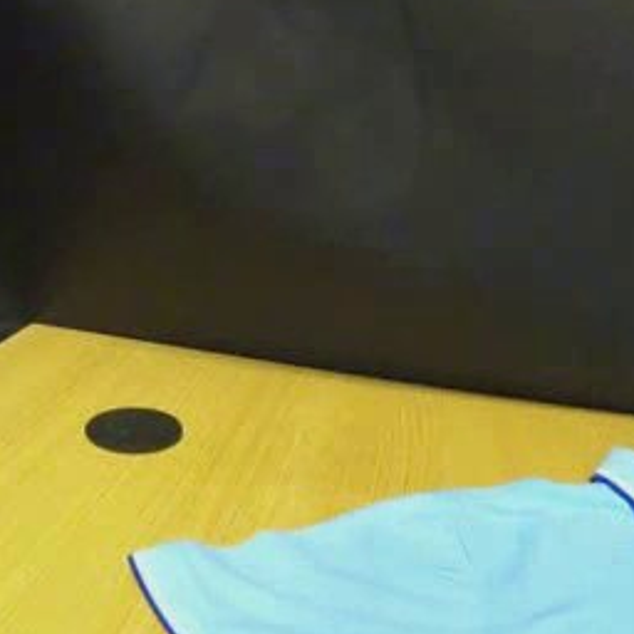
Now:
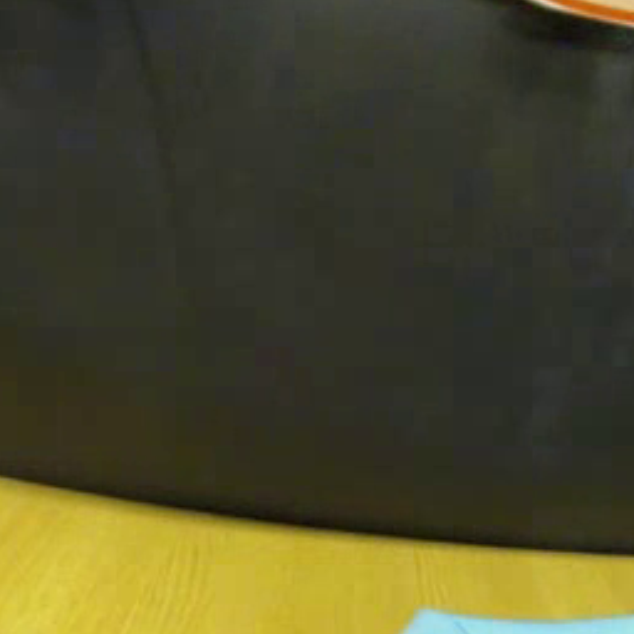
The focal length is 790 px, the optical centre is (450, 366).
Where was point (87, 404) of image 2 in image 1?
[335, 289]
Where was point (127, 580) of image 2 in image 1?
[372, 429]
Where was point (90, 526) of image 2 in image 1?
[328, 392]
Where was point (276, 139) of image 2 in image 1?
[506, 79]
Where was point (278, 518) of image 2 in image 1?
[485, 389]
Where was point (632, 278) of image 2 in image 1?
out of view
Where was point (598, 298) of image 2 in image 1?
out of view
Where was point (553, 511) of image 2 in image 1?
out of view
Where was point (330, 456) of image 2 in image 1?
[535, 335]
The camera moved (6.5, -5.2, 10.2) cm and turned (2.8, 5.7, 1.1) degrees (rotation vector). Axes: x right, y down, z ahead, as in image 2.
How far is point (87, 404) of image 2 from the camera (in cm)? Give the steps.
Same point in image 1: (335, 289)
Lens distortion: too large to triangulate
Depth ≈ 37.7 cm
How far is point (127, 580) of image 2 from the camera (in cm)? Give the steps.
Same point in image 1: (372, 429)
Lens distortion: too large to triangulate
Depth ≈ 34.6 cm
